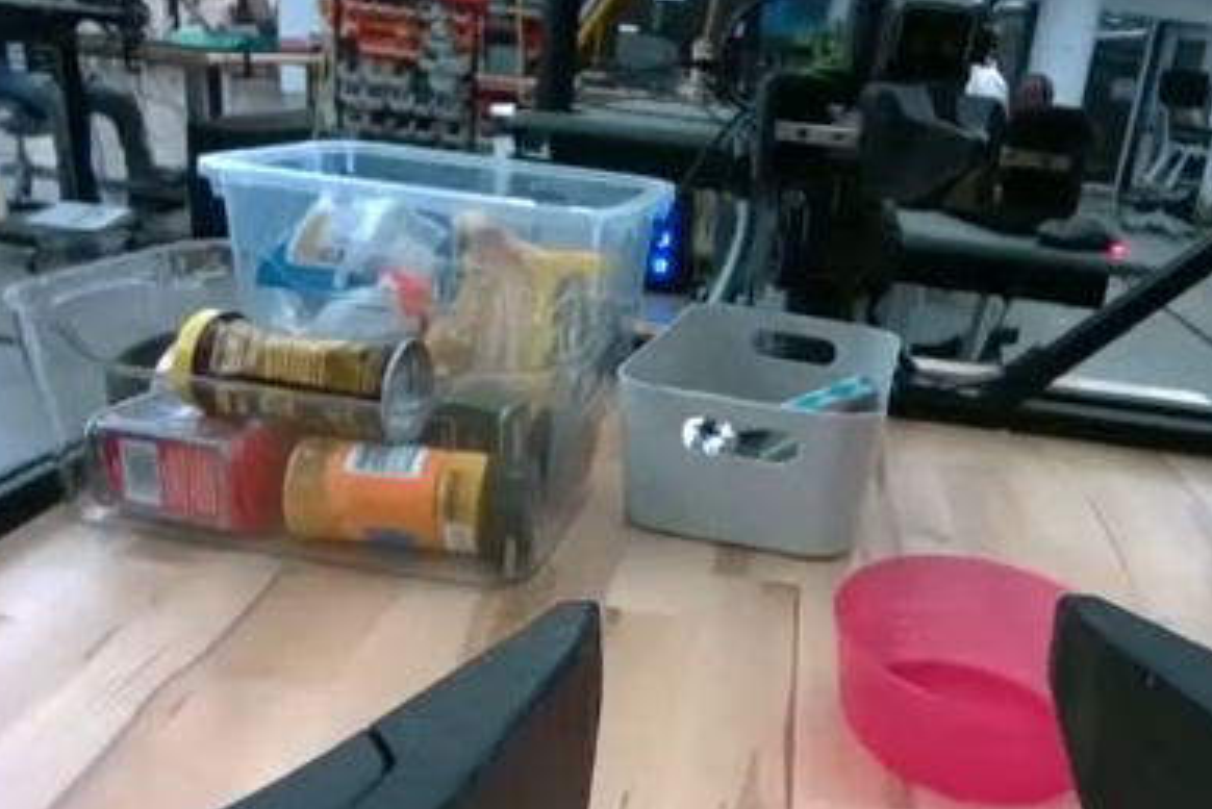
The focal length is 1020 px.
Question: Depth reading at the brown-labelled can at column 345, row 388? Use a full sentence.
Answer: The brown-labelled can at column 345, row 388 appears at a camera distance of 45.5 cm.

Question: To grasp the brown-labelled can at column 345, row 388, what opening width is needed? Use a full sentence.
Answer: The estimated width of the brown-labelled can at column 345, row 388 is 4.0 cm.

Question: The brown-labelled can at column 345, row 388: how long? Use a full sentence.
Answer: The longest measurement of the brown-labelled can at column 345, row 388 is around 11.6 cm.

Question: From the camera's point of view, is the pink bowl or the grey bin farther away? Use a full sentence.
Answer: Checking the grey bin against the pink bowl, the farther from the camera turns out to be the grey bin.

